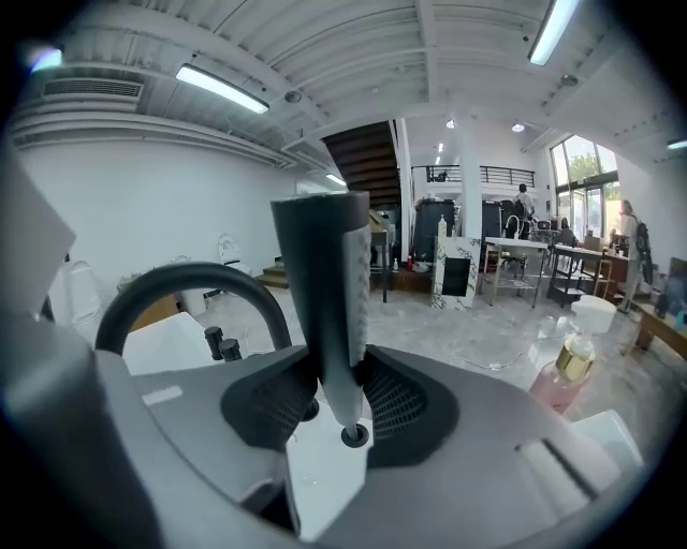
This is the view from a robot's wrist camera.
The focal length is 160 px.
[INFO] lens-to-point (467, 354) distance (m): 1.0
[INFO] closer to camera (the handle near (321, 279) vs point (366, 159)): handle near (321, 279)
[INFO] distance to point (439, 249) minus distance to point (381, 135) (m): -0.9
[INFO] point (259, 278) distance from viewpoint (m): 3.0
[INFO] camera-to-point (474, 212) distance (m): 1.6
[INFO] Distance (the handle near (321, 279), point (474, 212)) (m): 2.4
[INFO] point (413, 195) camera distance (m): 3.0
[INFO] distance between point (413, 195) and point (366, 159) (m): 1.3
